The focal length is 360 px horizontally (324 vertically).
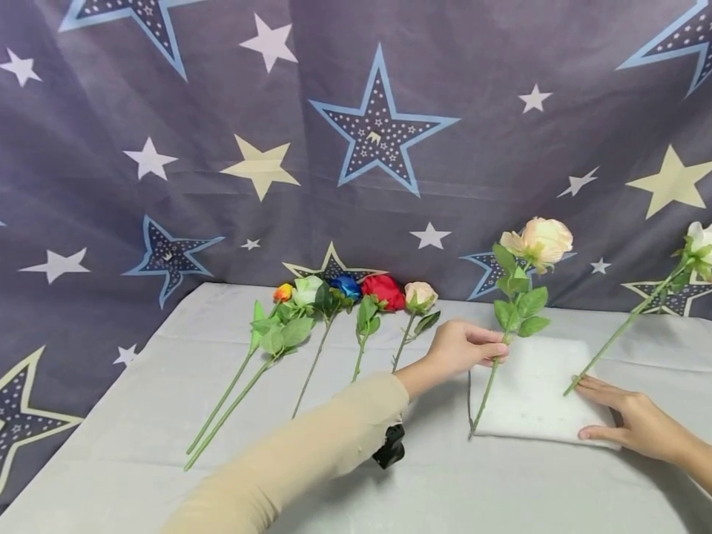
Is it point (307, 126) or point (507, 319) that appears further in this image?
point (307, 126)

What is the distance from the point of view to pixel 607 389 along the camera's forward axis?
1.438 ft

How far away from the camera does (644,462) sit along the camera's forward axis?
1.313 ft

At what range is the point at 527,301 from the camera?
0.46 m

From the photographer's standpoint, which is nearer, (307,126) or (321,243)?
(307,126)

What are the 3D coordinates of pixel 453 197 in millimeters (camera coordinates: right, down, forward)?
(138, -110, 492)

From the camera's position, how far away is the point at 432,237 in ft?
1.86

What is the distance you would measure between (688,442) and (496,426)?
0.690ft

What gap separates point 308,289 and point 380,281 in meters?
0.13

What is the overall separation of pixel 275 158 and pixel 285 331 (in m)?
0.30

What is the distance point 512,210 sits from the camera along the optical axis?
0.50m

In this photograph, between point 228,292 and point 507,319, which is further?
point 228,292

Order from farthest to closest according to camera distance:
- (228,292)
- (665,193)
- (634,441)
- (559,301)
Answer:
(228,292), (559,301), (665,193), (634,441)

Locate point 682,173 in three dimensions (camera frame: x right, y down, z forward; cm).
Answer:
(45.2, -14.5, 43.7)

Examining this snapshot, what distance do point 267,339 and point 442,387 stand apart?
0.910 ft

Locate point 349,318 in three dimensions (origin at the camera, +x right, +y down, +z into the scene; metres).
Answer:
(-0.010, 0.102, 0.646)

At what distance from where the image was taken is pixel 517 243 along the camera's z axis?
47.6 cm

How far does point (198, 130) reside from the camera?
537 millimetres

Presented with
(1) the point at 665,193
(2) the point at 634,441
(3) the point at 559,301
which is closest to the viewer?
(2) the point at 634,441

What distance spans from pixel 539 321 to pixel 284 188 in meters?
0.44

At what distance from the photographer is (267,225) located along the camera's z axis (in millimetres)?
657

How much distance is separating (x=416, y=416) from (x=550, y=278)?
1.178ft

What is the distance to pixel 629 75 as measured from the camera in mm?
343
